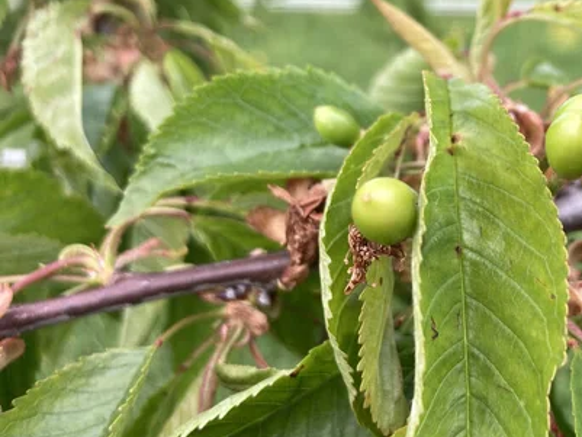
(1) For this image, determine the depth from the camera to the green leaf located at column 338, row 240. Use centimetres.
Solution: approx. 19.4 centimetres
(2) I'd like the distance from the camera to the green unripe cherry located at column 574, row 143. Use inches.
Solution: approx. 7.5 inches
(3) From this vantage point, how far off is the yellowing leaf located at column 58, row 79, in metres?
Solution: approx. 0.278 metres
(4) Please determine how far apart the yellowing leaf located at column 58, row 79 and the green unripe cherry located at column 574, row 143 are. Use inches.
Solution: approx. 5.5 inches
